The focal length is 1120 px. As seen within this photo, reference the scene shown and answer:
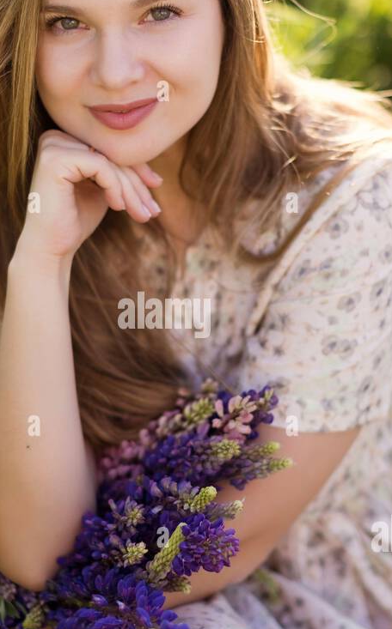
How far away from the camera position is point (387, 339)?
73.9 inches

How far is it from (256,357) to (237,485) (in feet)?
0.89

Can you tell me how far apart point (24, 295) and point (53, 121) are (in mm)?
351

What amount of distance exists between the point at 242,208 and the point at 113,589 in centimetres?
73

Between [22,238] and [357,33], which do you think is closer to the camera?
[22,238]

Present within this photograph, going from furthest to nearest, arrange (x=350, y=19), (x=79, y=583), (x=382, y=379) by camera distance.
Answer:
(x=350, y=19)
(x=382, y=379)
(x=79, y=583)

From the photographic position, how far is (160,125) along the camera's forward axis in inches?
68.4

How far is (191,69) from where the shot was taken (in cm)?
170

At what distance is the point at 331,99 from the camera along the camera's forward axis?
2.04 meters

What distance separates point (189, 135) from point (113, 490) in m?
0.62

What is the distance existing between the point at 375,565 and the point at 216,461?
0.61m

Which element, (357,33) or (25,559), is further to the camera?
(357,33)

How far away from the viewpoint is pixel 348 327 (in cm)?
180

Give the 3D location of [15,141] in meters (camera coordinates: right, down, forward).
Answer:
(-0.29, -0.28, 1.81)

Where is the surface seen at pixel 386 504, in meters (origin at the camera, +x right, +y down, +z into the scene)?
(0.36, 0.36, 2.10)

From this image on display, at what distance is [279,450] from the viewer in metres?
1.76

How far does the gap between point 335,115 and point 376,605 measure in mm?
893

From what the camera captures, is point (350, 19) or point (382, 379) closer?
point (382, 379)

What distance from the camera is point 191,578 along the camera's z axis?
68.6 inches

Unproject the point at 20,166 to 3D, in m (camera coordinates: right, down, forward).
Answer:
(-0.29, -0.24, 1.85)

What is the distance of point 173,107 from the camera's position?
1.73m

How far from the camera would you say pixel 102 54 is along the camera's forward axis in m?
1.64

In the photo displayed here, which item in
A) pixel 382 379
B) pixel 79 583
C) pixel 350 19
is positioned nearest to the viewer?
pixel 79 583
